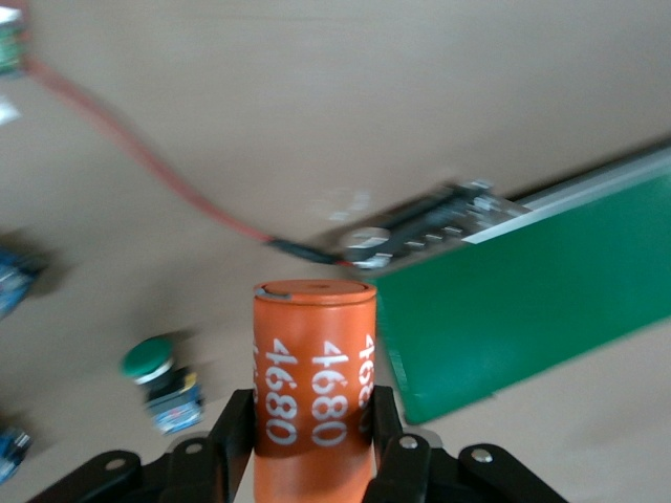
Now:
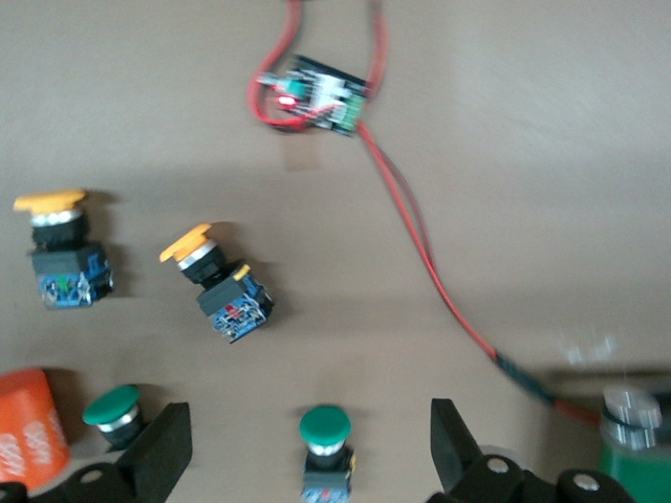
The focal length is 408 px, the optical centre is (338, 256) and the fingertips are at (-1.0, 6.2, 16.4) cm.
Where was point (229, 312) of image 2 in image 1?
out of view
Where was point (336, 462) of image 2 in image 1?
[169, 384]
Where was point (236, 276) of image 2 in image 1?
out of view
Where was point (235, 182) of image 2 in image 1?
out of view
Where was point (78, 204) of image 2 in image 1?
out of view
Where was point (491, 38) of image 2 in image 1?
out of view
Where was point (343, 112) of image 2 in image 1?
[0, 50]
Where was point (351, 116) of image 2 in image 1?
[12, 53]
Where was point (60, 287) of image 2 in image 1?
out of view
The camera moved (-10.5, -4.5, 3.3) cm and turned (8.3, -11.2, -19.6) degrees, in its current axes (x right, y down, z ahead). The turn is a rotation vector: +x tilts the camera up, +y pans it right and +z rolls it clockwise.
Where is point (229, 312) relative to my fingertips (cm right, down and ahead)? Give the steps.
Same point in image 1: out of view, so can't triangulate
Depth ≈ 27.2 cm
Right of the camera = (x - centre x) * depth / focal length = (229 - 338) * 27.2 / 408 = -7.3 cm
Down from the camera = (y - centre y) * depth / focal length = (312 - 256) * 27.2 / 408 = 3.7 cm
From the fingertips = (right, down, depth) - fingertips = (-7.3, 3.7, 27.2) - (-1.0, 6.2, 16.4) = (-6.3, -2.5, 10.8) cm
Would the fingertips close on that exact spot? no
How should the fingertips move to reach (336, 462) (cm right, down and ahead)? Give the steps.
Same point in image 1: (169, 384)
Lens distortion: small
Corrected for the turn = (169, 384) rotated by (-8.3, 11.2, 19.6) degrees = (208, 389)
Shift in x = 208 - 336 = -128 px
Pixels from centre = 208 - 338 = -130 px
Depth = (focal length * move right - pixels from centre * move ahead) / shift = (408 * (-10.5) - (-130) * 3.3) / (-128) = (-4284 - (-429)) / (-128) = -3855 / (-128) = 30.1 cm
Right of the camera ≈ -0.2 cm
Down from the camera ≈ 15.4 cm
From the fingertips = (right, down, depth) - fingertips = (-0.2, 15.4, 30.1) - (-1.0, 6.2, 16.4) = (0.8, 9.2, 13.7) cm
Would the fingertips close on that exact spot? no
